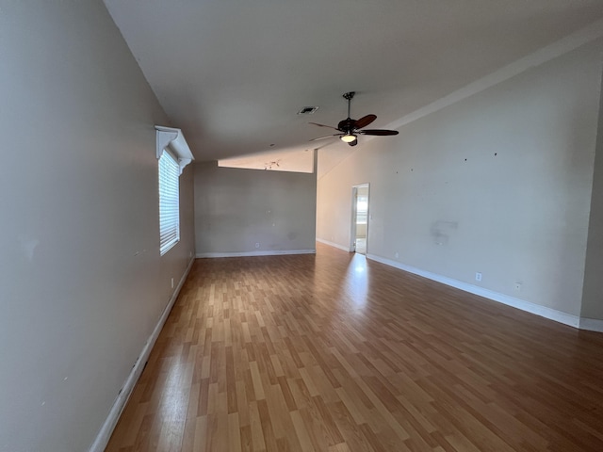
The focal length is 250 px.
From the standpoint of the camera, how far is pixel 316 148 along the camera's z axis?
718 centimetres

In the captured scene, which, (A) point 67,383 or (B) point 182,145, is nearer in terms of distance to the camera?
(A) point 67,383

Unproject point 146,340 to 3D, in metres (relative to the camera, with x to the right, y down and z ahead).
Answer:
(-1.36, 1.01, 2.21)

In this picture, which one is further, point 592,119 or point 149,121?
point 592,119

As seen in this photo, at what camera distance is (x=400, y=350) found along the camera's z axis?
2.39 metres

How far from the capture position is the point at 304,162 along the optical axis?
7691mm

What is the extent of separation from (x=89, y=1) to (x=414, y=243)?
5.53 m

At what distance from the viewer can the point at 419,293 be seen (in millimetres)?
4102

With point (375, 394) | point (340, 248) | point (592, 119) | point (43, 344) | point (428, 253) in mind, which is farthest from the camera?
point (340, 248)

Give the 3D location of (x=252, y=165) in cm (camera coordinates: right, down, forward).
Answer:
(-151, -189, 782)

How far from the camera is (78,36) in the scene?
1141 millimetres

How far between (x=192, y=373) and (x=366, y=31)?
312 cm

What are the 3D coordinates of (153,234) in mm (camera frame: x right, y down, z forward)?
(-1417, 85, 2398)

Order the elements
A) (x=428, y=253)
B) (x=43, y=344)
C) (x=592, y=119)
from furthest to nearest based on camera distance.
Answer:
(x=428, y=253)
(x=592, y=119)
(x=43, y=344)

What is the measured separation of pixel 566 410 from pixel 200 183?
7.03 m

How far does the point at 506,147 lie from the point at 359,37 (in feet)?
9.68

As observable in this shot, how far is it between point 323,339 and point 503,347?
5.83 ft

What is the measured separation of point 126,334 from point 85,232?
921 millimetres

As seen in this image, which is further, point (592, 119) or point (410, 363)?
point (592, 119)

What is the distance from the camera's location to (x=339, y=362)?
2.19 meters

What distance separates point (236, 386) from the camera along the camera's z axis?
6.12 feet

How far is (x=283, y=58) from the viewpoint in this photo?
2215 millimetres

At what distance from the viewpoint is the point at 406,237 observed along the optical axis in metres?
5.53
